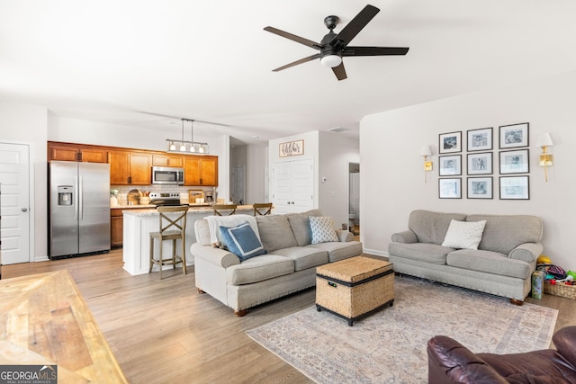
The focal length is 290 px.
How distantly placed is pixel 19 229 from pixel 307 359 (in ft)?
18.1

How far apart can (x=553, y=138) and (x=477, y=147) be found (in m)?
0.84

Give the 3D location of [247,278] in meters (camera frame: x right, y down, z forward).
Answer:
(-0.40, 0.87, 2.90)

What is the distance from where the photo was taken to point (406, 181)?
16.7 ft

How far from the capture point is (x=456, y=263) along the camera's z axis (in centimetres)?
355

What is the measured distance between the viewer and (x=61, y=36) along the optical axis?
2.72 meters

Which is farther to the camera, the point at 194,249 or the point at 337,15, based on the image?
the point at 194,249

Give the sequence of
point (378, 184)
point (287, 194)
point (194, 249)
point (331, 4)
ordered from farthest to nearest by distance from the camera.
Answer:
point (287, 194) > point (378, 184) > point (194, 249) > point (331, 4)

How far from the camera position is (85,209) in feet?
18.1

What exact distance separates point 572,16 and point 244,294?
3.80 m

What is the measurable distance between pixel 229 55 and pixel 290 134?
4.38 m

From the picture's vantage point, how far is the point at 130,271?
4375mm

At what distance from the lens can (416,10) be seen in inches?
91.7

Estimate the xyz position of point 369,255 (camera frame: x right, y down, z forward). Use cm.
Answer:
(153, 120, 542)

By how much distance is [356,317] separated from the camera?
8.87 ft

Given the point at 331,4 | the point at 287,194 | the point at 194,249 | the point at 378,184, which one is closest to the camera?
the point at 331,4

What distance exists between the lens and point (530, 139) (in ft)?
12.7

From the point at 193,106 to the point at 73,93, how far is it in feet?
5.62

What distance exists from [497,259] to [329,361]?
241cm

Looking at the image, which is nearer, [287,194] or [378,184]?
[378,184]

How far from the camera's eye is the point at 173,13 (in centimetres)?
239

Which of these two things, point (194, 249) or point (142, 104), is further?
point (142, 104)

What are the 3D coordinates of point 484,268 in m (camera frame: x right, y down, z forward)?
(2.28, 0.89, 3.34)
